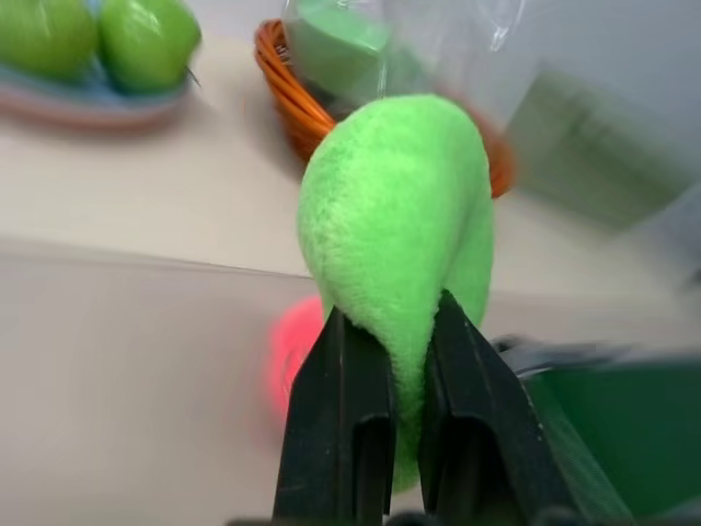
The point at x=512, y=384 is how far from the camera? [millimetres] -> 63 millimetres
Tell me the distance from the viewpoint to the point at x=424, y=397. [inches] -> 2.6 inches
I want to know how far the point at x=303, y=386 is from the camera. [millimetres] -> 61 millimetres
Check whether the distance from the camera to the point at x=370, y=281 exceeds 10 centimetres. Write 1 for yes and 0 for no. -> 0
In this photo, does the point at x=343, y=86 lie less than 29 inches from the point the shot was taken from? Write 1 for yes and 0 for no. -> 1
